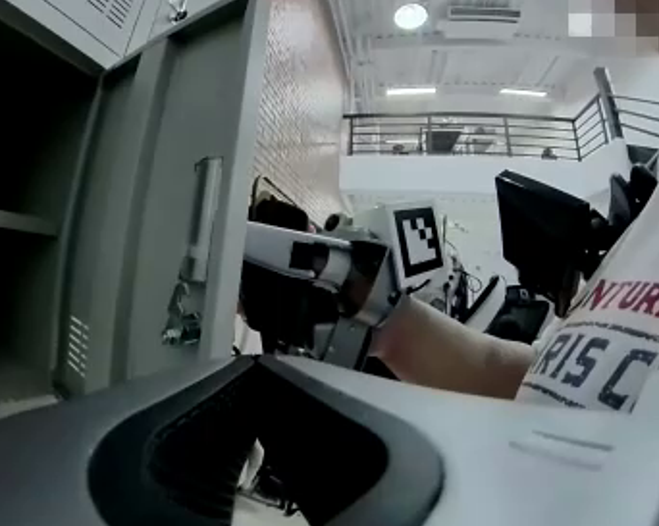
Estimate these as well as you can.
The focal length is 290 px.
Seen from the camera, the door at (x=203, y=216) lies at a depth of 185mm.
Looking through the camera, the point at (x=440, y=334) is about 280mm away.
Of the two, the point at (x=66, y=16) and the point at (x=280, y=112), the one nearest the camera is the point at (x=66, y=16).
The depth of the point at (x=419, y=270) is 224mm.
